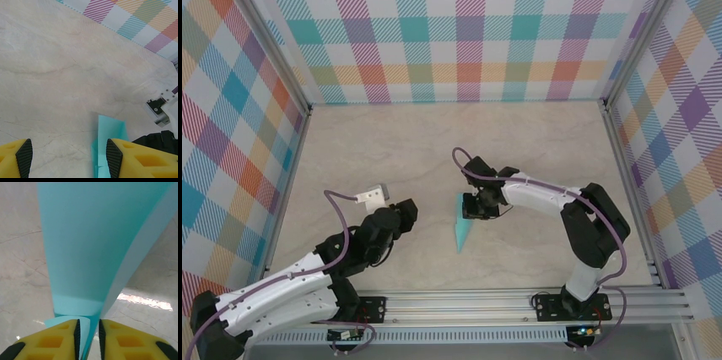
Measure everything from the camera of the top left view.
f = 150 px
Question: What's the camera's distance to the plane at column 110, row 129? Roughly is fine.
Answer: 33cm or so.

Question: Is the plane at column 110, row 129 left or right of the gripper, and by how much? Roughly is fine.
Answer: My estimate is 10cm to the right.

